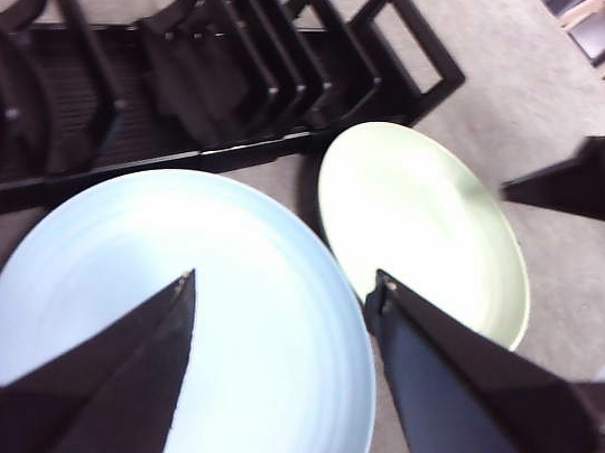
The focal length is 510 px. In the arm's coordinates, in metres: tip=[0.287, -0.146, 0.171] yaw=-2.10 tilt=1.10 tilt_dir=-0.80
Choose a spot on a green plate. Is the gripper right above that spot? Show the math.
Green plate: at (422, 219)
Going straight down, the gripper lands at: (124, 446)
Offset right in the image ~ 0.212 m
Offset up in the image ~ 0.190 m
Image right, in the arm's axes = (cos(yaw), sin(yaw)) = (cos(-2.10), sin(-2.10)) = (-0.505, -0.863)
Image up, in the arm's axes = (-sin(yaw), cos(yaw)) = (0.863, -0.505)
Move = offset right * image right + offset up * image up = 0.212 * (-0.505, -0.863) + 0.190 * (0.863, -0.505) = (0.057, -0.279) m
Target = tip + move = (0.287, -0.146) + (0.057, -0.279) = (0.344, -0.425) m
Distance to move = sqrt(0.057**2 + (-0.279)**2) = 0.285 m
Lined up (within 0.02 m)? 0.285 >= 0.02, so no
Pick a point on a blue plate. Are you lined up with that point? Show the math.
Blue plate: at (243, 296)
Going straight down, the gripper lands at: (124, 446)
Offset right in the image ~ 0.055 m
Offset up in the image ~ 0.086 m
Image right, in the arm's axes = (cos(yaw), sin(yaw)) = (cos(-2.10), sin(-2.10)) = (-0.505, -0.863)
Image up, in the arm's axes = (-sin(yaw), cos(yaw)) = (0.863, -0.505)
Move = offset right * image right + offset up * image up = 0.055 * (-0.505, -0.863) + 0.086 * (0.863, -0.505) = (0.046, -0.091) m
Target = tip + move = (0.287, -0.146) + (0.046, -0.091) = (0.333, -0.237) m
Distance to move = sqrt(0.046**2 + (-0.091)**2) = 0.102 m
Lined up (within 0.02 m)? 0.102 >= 0.02, so no
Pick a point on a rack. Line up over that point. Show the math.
Rack: at (177, 84)
Going straight down, the gripper lands at: (124, 446)
Offset right in the image ~ -0.013 m (measured parallel to the ground, though from here the point appears right of the landing spot)
Offset up in the image ~ 0.212 m
Image right, in the arm's axes = (cos(yaw), sin(yaw)) = (cos(-2.10), sin(-2.10)) = (-0.505, -0.863)
Image up, in the arm's axes = (-sin(yaw), cos(yaw)) = (0.863, -0.505)
Move = offset right * image right + offset up * image up = -0.013 * (-0.505, -0.863) + 0.212 * (0.863, -0.505) = (0.190, -0.096) m
Target = tip + move = (0.287, -0.146) + (0.190, -0.096) = (0.477, -0.242) m
Distance to move = sqrt(0.190**2 + (-0.096)**2) = 0.213 m
Lined up to begin with (within 0.02 m)? 0.213 >= 0.02, so no
